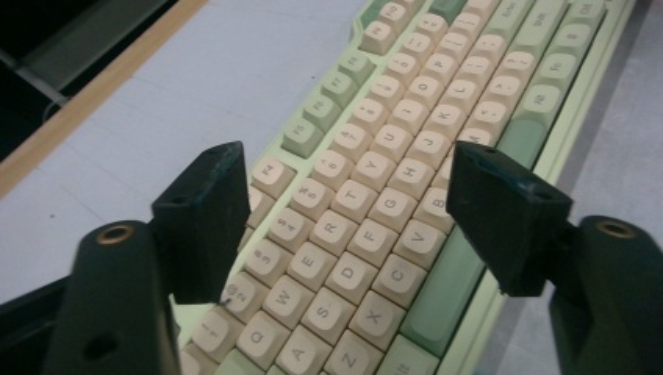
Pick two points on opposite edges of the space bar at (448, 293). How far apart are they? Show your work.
Real size ≈ 1.8 cm
Opposite edges: (425, 281), (466, 303)
Apparent size = √((466 − 425)² + (303 − 281)²) = 47 px
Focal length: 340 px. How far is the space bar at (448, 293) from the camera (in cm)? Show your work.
Distance = focal length × real size ÷ apparent size = 340 × 1.8 ÷ 47 = 13.0 cm
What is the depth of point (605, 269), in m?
0.061
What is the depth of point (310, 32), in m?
0.299
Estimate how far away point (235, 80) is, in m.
0.292
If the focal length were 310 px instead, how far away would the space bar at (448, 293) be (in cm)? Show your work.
Distance = focal length × real size ÷ apparent size = 310 × 1.8 ÷ 47 = 11.9 cm
